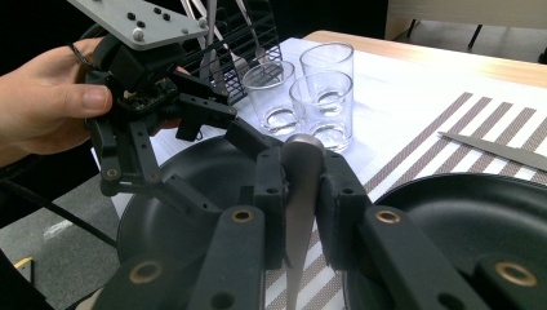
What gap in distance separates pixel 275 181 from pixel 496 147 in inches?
12.69

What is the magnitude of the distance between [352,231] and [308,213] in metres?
0.029

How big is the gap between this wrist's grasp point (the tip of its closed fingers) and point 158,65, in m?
0.114

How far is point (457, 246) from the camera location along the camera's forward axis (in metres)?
0.231

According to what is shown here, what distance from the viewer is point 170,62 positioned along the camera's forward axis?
178mm

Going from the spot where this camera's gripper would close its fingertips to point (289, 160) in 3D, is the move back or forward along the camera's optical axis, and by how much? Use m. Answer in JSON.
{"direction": "back", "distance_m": 0.018}

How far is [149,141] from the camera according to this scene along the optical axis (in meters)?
0.184

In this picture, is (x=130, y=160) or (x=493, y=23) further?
(x=493, y=23)

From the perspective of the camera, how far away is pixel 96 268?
1.176m

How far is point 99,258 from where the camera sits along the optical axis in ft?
3.953

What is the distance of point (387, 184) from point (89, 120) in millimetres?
278

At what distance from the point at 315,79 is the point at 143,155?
246mm

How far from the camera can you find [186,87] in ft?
0.747

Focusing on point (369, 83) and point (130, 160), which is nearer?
point (130, 160)

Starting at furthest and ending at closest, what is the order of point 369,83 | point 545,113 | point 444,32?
point 444,32 → point 369,83 → point 545,113

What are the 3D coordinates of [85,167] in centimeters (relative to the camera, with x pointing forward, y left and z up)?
(136.4, 91.6, -6.4)

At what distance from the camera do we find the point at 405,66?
1.525 ft

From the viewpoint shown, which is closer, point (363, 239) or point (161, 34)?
point (363, 239)

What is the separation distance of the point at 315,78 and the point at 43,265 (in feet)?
5.018

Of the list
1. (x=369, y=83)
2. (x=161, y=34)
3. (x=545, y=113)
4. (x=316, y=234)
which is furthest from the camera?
(x=369, y=83)

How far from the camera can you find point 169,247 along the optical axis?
0.951ft

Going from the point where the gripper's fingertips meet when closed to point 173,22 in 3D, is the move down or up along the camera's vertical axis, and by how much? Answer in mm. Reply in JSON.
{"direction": "up", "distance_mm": 88}

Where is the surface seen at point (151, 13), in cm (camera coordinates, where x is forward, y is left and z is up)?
(16.8, 7.3, 8.5)

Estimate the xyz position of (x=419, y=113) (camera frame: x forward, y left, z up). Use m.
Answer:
(0.373, -0.196, 0.055)

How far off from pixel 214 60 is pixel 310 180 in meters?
0.356

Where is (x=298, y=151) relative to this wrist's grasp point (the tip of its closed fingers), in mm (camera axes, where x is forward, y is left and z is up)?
(-20, 0, 7)

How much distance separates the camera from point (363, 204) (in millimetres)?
76
